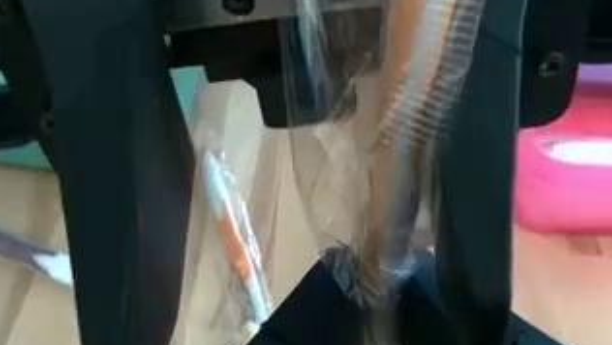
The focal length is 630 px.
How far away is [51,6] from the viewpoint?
0.303ft

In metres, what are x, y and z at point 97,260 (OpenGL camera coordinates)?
(-0.023, -0.010, -0.070)

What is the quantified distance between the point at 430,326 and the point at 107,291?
0.04 metres

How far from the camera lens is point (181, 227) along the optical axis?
0.333ft

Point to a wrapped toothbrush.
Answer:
(396, 62)

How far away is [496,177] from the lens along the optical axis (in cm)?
6.9

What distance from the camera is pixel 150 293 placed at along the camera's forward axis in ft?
0.25

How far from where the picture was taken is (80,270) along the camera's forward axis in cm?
6.9

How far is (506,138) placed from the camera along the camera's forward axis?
7.2 centimetres

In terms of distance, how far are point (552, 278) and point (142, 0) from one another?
0.35 meters

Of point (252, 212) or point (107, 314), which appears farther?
point (252, 212)

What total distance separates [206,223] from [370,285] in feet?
1.04

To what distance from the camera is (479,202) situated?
0.221 feet

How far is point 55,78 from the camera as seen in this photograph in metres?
0.09

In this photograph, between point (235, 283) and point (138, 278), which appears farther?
point (235, 283)

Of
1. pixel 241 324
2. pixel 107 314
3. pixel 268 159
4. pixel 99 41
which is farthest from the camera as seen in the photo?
pixel 268 159

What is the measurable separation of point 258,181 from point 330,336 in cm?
36.0

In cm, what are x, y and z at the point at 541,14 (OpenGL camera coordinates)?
(4.1, 2.8, -10.8)
